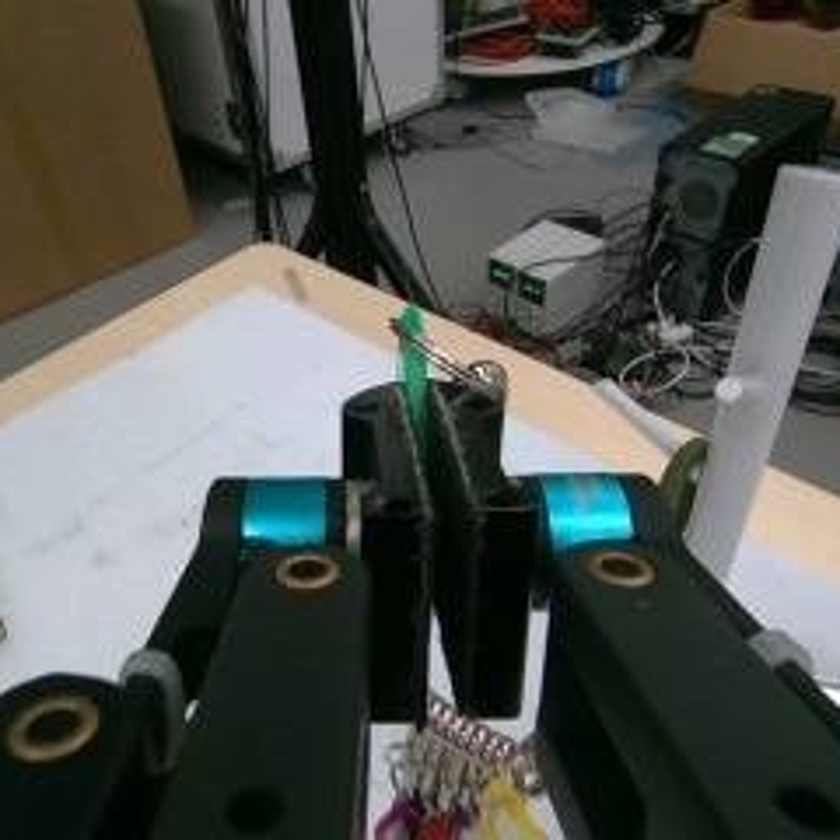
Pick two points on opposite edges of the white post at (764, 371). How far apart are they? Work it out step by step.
Physical size: about 1.9 cm
Edges: (732, 361), (792, 380)
Size in pixels = sqrt((792 - 732)^2 + (380 - 361)^2) = 63 px
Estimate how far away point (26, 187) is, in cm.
183.7
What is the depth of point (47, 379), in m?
0.660
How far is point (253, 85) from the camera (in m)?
1.288
